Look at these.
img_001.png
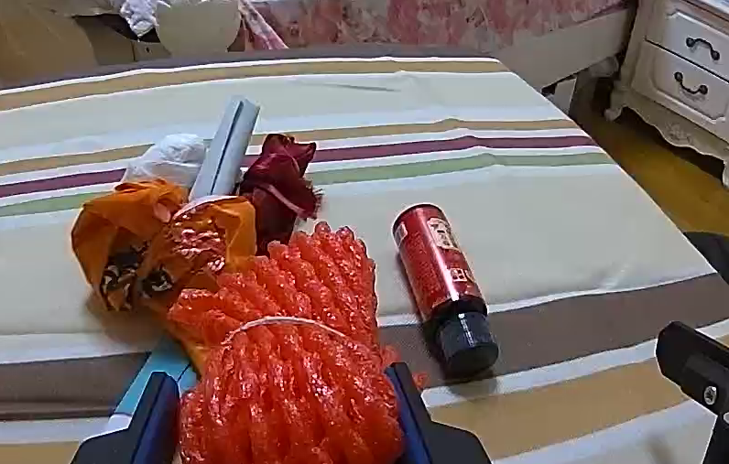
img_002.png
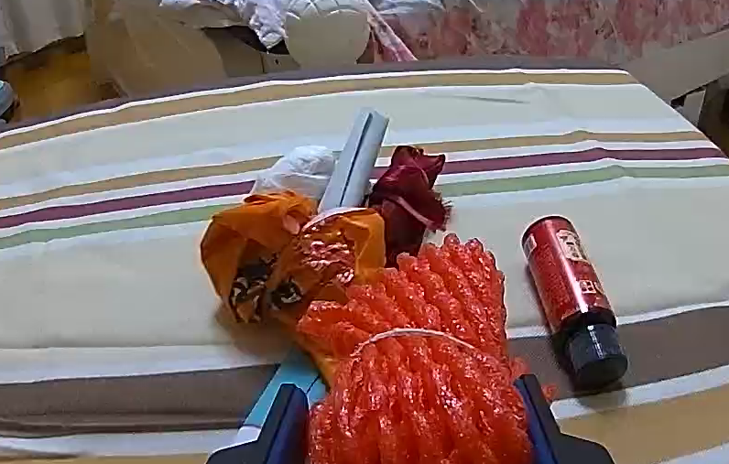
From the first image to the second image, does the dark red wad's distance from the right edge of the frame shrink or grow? shrink
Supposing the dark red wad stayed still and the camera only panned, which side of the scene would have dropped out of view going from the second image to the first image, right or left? left
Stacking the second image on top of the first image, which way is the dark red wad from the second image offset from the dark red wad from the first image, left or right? right
